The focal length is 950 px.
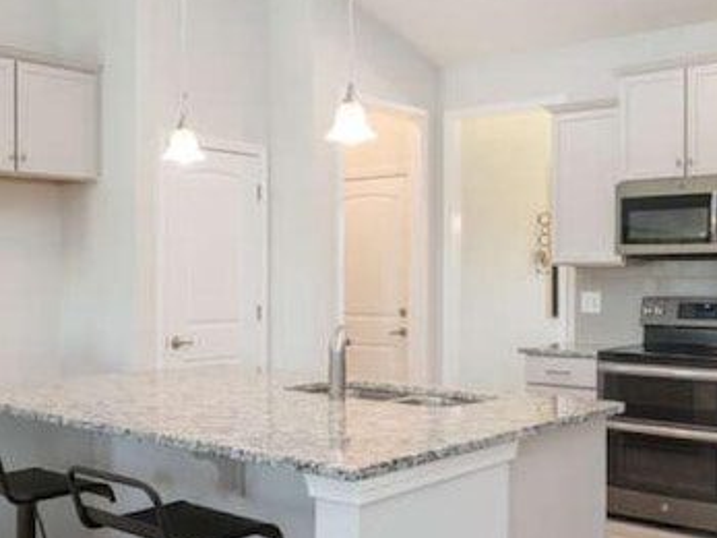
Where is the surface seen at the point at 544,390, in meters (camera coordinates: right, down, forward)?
(1.01, 0.66, 5.16)

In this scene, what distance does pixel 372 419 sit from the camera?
8.31 feet

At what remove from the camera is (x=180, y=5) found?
196 inches

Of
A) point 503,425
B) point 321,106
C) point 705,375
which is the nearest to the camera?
point 503,425

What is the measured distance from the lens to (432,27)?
5.65 meters

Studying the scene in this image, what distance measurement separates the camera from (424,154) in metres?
6.01

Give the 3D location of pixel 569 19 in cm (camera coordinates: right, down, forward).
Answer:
(116, -137, 528)

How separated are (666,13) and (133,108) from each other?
2810mm

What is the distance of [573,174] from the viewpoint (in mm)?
5307

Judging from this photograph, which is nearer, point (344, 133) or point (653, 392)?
point (344, 133)

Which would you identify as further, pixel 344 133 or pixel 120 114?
pixel 120 114

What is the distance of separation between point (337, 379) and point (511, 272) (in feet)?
12.3

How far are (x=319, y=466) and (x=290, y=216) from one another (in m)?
3.52

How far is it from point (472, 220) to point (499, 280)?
48 centimetres

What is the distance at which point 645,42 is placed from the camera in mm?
5300

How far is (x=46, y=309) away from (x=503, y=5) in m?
3.00

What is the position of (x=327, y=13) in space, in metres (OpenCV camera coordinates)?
(-0.18, -1.43, 5.37)

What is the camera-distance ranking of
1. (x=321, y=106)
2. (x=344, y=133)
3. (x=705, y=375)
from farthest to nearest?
(x=321, y=106) → (x=705, y=375) → (x=344, y=133)

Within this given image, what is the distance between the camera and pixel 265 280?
5.45 m

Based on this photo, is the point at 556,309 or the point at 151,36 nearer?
the point at 151,36

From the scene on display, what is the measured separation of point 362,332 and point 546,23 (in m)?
2.32

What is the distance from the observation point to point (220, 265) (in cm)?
522

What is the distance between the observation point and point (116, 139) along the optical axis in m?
4.84
